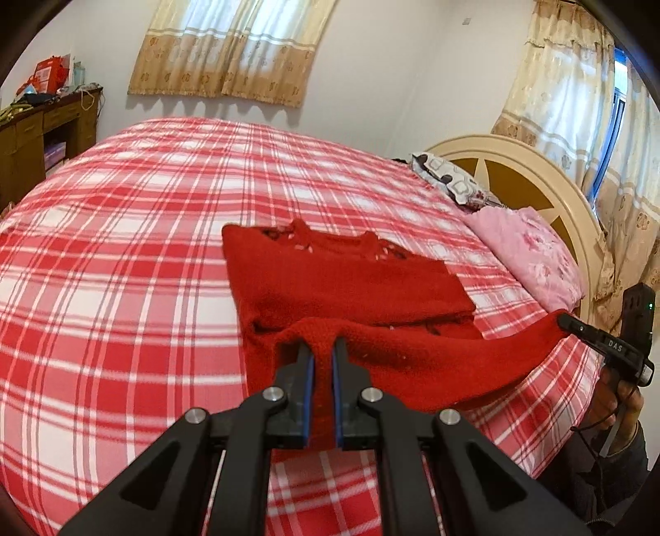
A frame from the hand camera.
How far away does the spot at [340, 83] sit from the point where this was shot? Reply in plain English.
Maybe 1.66 m.

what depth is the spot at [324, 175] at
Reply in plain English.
About 0.71 m from the camera.

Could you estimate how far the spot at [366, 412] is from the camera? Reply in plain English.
Estimated at 0.07 m.

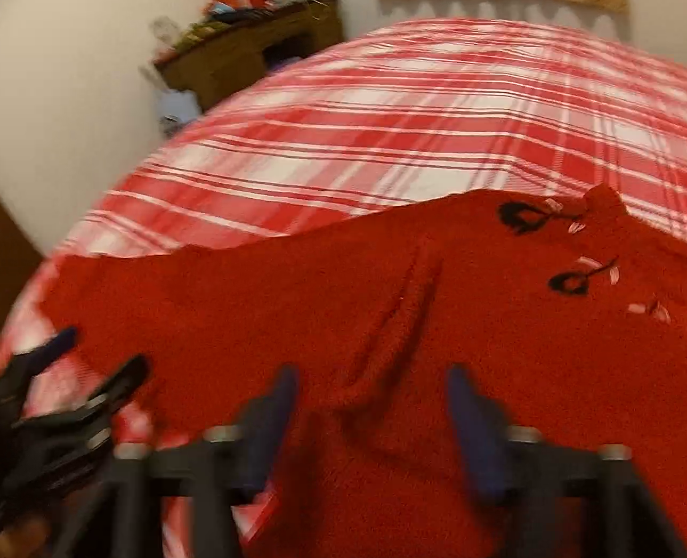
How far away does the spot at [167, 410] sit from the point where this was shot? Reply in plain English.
Maybe 0.17 m.

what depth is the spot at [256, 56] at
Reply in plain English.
About 1.44 m from the camera.

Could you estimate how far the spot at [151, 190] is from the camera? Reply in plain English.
Estimated at 0.39 m.

